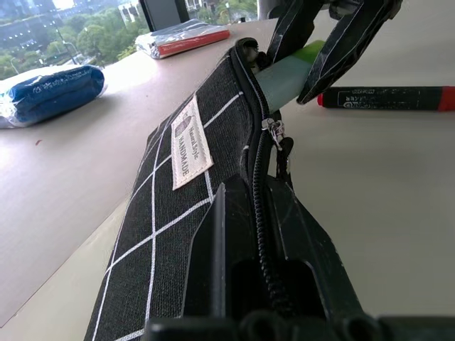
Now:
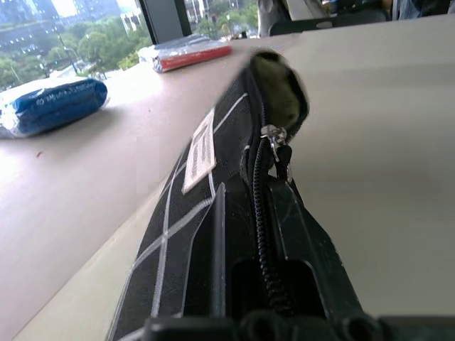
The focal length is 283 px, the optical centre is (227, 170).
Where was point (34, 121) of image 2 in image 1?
[31, 109]
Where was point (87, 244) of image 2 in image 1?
[85, 224]
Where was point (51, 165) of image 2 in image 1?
[50, 151]
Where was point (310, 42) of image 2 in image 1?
hidden
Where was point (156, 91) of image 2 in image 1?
[154, 77]
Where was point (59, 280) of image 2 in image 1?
[57, 260]
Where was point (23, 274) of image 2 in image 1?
[22, 255]
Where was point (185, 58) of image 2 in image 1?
[182, 44]
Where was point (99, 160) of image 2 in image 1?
[97, 145]
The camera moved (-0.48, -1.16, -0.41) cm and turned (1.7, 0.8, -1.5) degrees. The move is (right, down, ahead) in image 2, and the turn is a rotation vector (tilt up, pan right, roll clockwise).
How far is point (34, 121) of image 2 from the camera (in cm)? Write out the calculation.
Match in image 1: (31, 109)
Lens distortion: small
Without the rotation = (31, 109) rotated by (-1.7, -0.8, 1.5) degrees = (28, 112)
Parallax in y = 112 - 121 = -9 px, too small to triangulate
Depth by eye: about 38.8 cm
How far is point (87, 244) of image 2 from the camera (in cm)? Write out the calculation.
Match in image 1: (85, 224)
Lens distortion: small
Without the rotation = (85, 224) rotated by (-1.7, -0.8, 1.5) degrees = (78, 229)
Parallax in y = 229 - 244 = -15 px
Pixels from centre = 229 - 170 = 59 px
Depth = (focal length * move down - pixels from centre * move ahead) / parallax = (283 * (-1.16) - 59 * (-0.41)) / (-15) = (-328.28 - (-24.19)) / (-15) = -304.09 / (-15) = 20.3 cm
